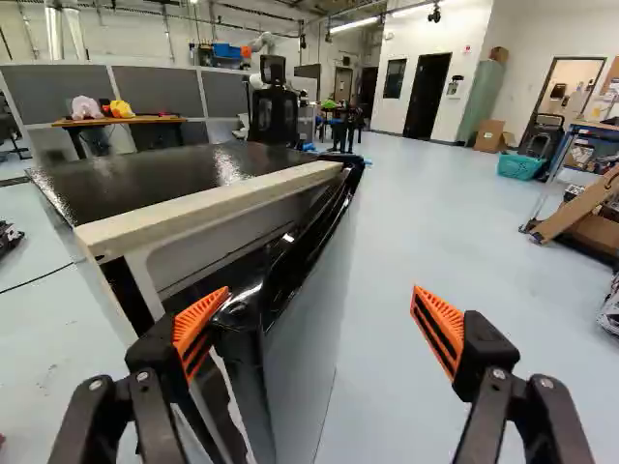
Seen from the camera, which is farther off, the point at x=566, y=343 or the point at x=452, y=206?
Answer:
The point at x=452, y=206.
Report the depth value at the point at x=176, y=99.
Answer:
Approximately 2.50 m.
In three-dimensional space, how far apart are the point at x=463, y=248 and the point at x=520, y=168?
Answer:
Approximately 2.90 m.
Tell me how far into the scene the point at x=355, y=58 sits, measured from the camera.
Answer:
Approximately 8.06 m.
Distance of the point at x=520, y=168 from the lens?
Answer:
Approximately 3.50 m.
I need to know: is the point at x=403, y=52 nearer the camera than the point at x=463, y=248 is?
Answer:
No.
